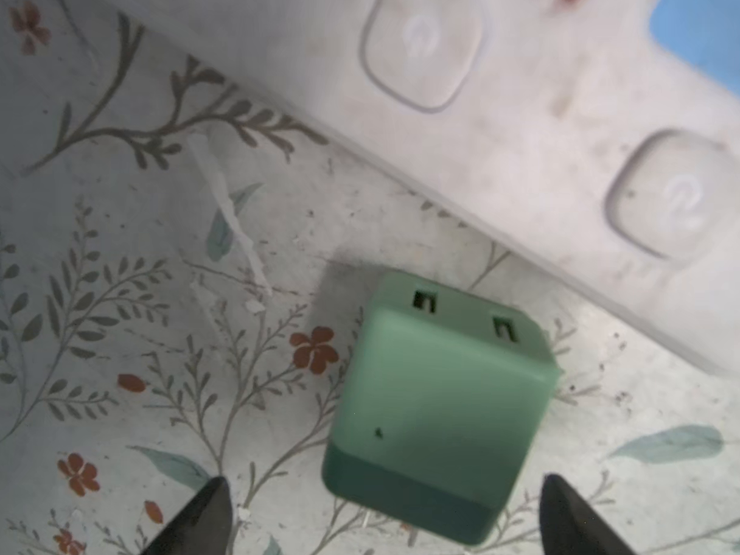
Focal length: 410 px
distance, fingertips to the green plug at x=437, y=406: 1.2 inches
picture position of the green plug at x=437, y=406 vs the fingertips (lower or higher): higher
